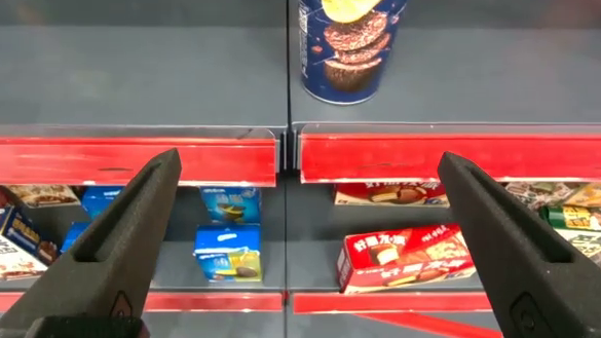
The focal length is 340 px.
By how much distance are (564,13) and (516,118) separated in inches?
7.33

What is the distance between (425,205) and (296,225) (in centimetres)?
26.4

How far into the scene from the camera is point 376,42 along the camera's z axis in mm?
253

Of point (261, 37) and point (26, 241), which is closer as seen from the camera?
point (261, 37)

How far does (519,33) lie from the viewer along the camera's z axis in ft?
1.135

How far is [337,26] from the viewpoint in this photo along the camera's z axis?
0.242 metres

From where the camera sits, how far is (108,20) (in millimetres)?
342

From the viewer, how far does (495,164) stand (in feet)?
0.917

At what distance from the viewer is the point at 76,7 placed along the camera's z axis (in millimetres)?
354

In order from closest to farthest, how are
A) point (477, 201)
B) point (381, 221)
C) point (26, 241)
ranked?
point (477, 201), point (26, 241), point (381, 221)

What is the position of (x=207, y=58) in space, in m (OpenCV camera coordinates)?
(-0.089, -0.105, 0.314)

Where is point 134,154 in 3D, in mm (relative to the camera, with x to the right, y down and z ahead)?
(-133, -11, 261)

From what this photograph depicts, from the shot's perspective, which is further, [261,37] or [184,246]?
[184,246]

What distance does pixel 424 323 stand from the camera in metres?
0.875

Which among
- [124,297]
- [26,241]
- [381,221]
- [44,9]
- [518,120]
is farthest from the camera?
[381,221]

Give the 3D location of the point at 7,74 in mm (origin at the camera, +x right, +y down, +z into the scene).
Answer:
(-259, -84, 285)

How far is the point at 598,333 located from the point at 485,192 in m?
0.045

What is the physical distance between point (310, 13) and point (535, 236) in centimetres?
20.8

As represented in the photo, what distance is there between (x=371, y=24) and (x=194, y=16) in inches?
8.14

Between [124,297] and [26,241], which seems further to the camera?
[26,241]

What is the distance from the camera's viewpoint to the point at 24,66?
29.3 centimetres

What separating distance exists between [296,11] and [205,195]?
0.339 m

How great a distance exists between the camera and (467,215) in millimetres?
107
